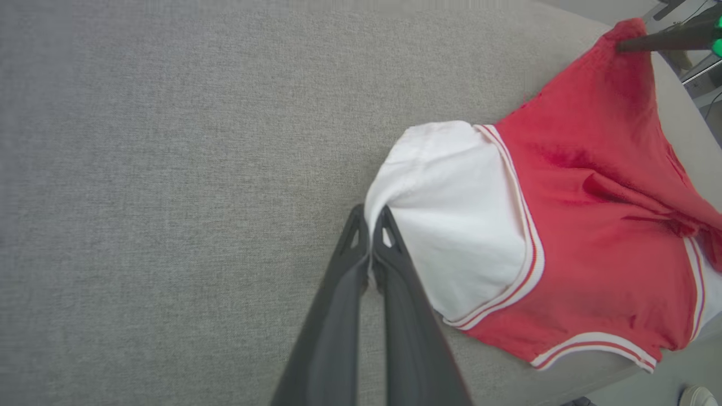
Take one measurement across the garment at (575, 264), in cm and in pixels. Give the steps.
Physical size ≈ 21.5 cm
Edges: (503, 119), (621, 355)
Size in pixels = sqrt((621 - 503)^2 + (355 - 119)^2) = 264 px
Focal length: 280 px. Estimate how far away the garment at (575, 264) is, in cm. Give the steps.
Depth = focal length * physical size / size in pixels = 280 * 21.5 / 264 = 22.8 cm
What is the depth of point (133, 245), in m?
0.151
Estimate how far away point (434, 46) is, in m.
0.265
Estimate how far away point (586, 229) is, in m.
0.223
